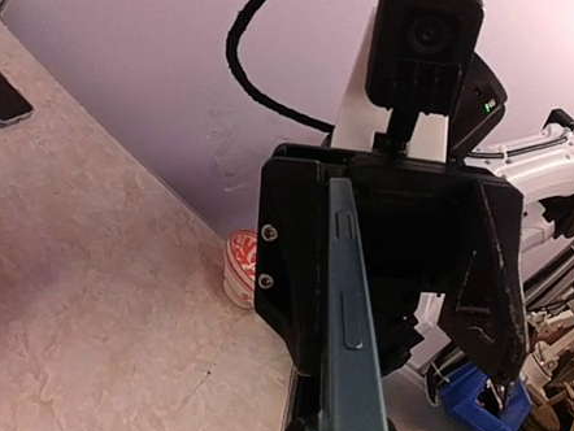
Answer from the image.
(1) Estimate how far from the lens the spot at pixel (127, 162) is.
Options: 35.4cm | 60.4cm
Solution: 60.4cm
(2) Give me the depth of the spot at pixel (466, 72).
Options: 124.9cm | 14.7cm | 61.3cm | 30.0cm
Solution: 14.7cm
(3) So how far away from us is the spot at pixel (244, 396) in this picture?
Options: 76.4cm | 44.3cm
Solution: 44.3cm
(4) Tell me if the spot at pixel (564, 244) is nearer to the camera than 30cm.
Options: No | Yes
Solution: No
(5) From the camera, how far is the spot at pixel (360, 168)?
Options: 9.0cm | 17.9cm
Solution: 17.9cm
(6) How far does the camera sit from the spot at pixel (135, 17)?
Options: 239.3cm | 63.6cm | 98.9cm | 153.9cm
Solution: 63.6cm
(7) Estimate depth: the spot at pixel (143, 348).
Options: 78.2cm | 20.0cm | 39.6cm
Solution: 39.6cm
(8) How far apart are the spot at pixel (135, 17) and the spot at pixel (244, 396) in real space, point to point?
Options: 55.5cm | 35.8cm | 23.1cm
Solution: 55.5cm
